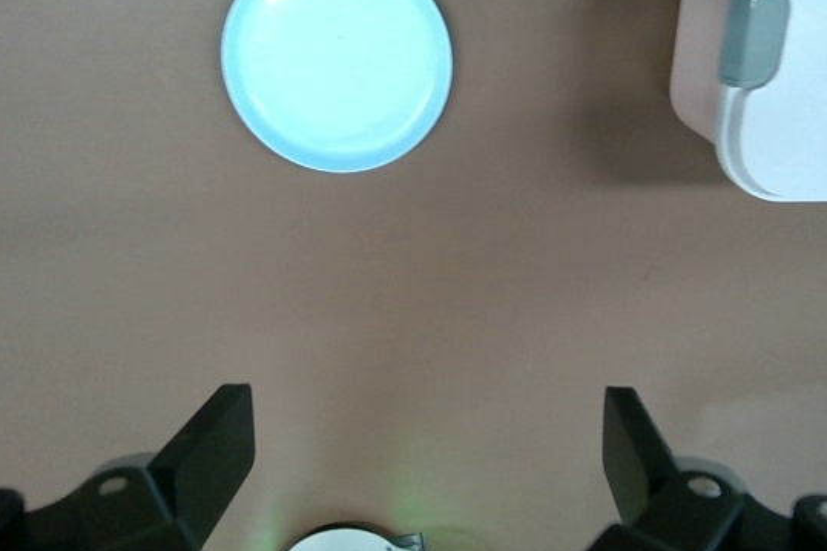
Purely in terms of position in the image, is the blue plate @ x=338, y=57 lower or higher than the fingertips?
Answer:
higher
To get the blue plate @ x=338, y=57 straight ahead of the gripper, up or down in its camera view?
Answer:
up
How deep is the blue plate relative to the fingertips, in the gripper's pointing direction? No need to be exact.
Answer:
14 in
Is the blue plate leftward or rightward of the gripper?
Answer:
left
